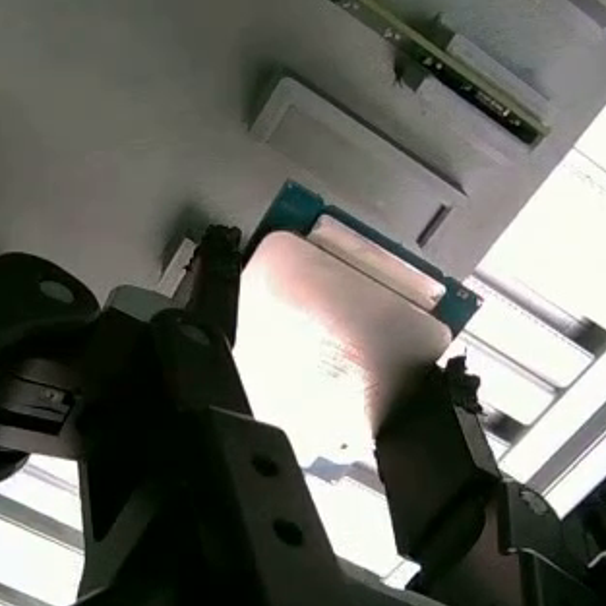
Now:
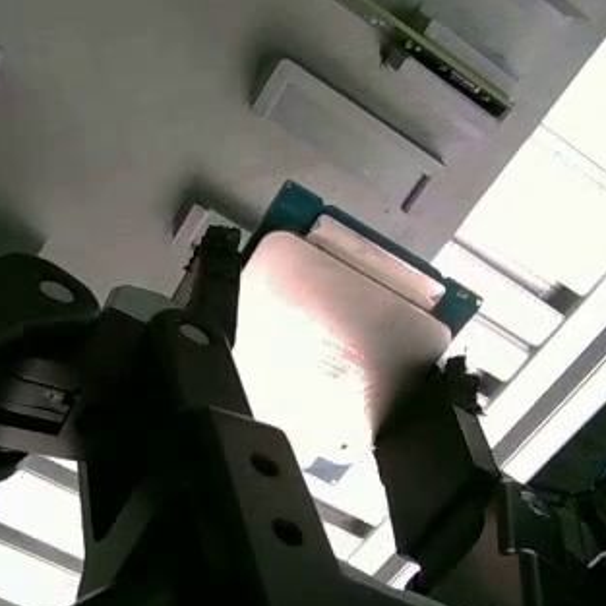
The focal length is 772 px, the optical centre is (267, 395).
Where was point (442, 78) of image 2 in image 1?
[466, 99]
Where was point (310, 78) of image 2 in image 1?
[316, 98]
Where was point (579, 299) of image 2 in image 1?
out of view
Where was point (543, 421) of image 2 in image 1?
[567, 467]
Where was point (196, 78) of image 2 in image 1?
[186, 97]
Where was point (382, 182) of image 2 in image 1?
[396, 214]
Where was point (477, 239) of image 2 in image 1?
[499, 272]
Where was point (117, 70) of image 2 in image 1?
[97, 88]
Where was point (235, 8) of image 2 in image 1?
[230, 19]
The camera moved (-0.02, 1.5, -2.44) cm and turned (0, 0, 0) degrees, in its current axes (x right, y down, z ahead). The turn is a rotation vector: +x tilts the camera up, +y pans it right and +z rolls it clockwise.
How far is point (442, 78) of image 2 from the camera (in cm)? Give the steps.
Match in image 1: (466, 99)
Lens distortion: small
Corrected for the turn = (466, 99) rotated by (0, 0, 0) degrees = (466, 99)
Disparity in x = 466 - 442 = 24 px
Pixels from centre = 466 - 267 = 199 px
Depth = (focal length * move right - pixels from centre * move ahead) / disparity = (772 * (-0.02) - 199 * (-2.44)) / 24 = (-15.44 - (-485.56)) / 24 = 470.12 / 24 = 19.6 cm
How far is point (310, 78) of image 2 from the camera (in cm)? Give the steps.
Match in image 1: (316, 98)
Lens distortion: small
Corrected for the turn = (316, 98) rotated by (0, 0, 0) degrees = (316, 98)
Disparity in y = 98 - 78 = 20 px
Pixels from centre = 98 - 395 = -297 px
Depth = (focal length * move down - pixels from centre * move ahead) / disparity = (772 * 1.5 - (-297) * (-2.44)) / 20 = (1158 - 724.68) / 20 = 433.32 / 20 = 21.7 cm
